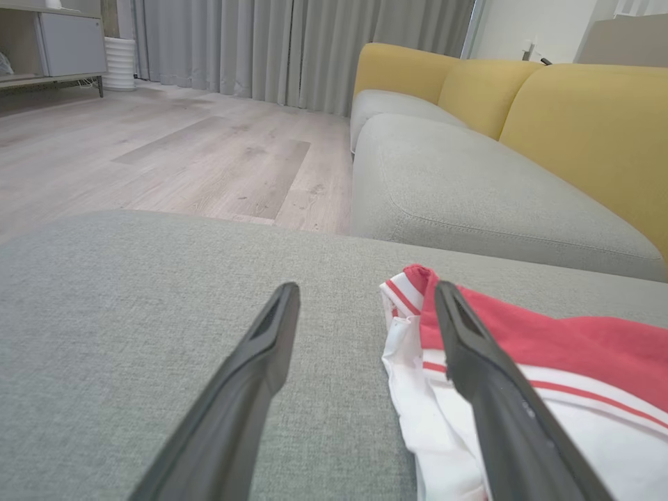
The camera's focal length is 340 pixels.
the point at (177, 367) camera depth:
17.8 centimetres
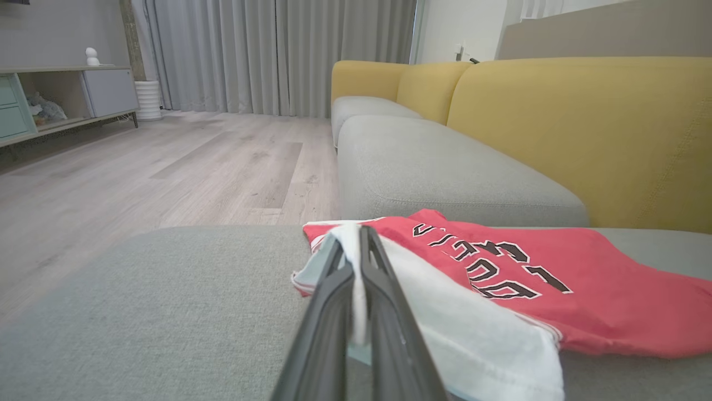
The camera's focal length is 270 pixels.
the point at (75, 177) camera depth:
131.1 centimetres
